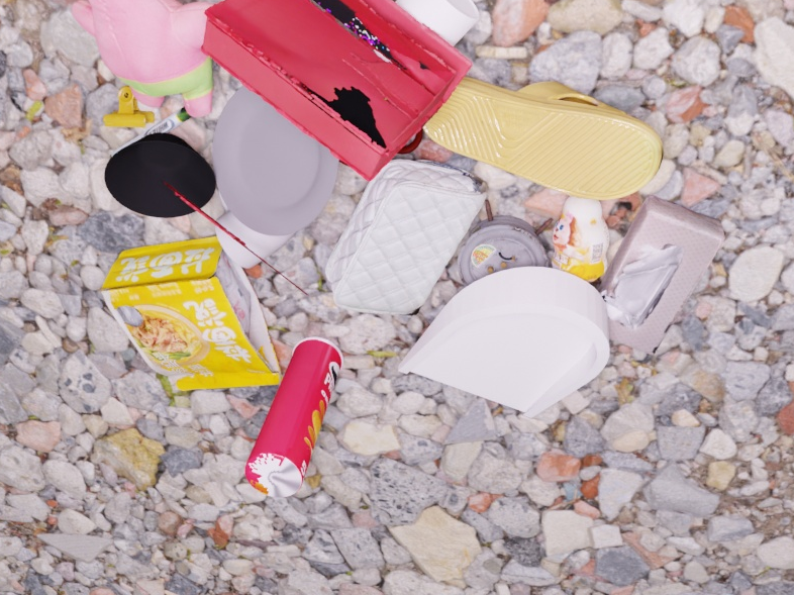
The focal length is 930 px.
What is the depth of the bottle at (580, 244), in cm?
104.1
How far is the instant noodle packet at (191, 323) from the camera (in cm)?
119.0
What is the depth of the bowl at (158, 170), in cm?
107.6
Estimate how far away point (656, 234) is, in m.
1.023
